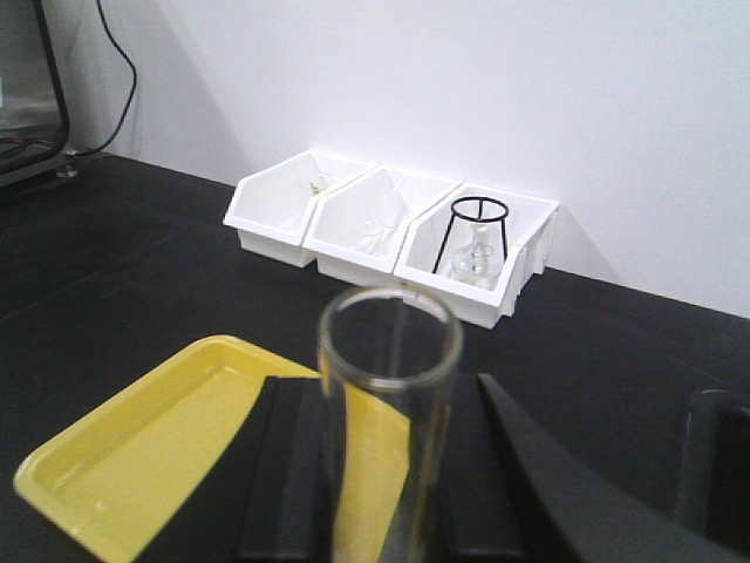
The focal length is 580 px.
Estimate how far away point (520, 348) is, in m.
0.742
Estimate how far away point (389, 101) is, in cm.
95.7
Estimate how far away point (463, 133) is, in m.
0.914
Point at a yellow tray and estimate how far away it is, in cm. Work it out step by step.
Position in the image: (115, 474)
Edge pixels: (61, 527), (245, 343)
Span in the image = √((245 − 61)² + (527 − 343)²) = 260 px
True span ≈ 26.5 cm
Depth = focal length × true span ÷ span in the image = 580 × 26.5 ÷ 260 = 59.1 cm
